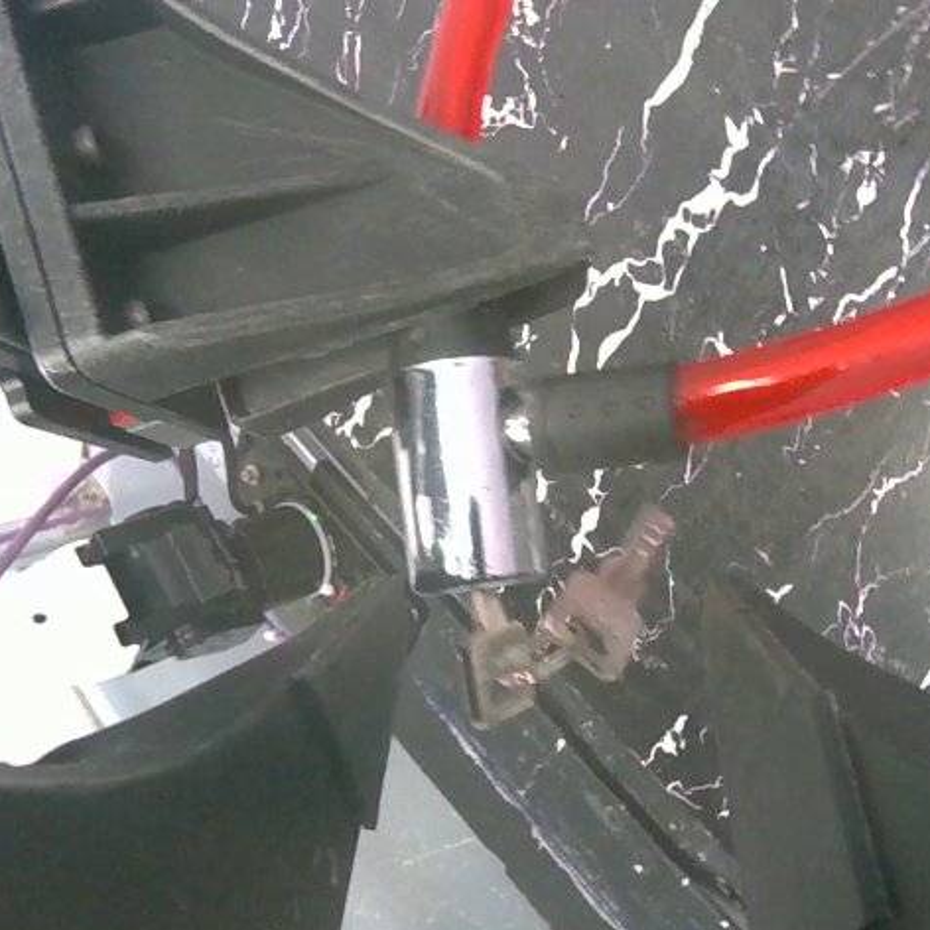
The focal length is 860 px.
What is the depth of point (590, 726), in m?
0.457
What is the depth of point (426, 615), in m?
0.525
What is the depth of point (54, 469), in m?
0.765
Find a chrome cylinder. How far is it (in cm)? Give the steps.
Position in the image: (464, 477)
Opposite edges: (448, 360), (481, 586)
Size in pixels = sqrt((481 - 448)^2 + (586 - 360)^2) = 228 px
Real size: about 3.9 cm
Distance from the camera = focal length * real size / size in pixels = 860 * 3.9 / 228 = 14.7 cm
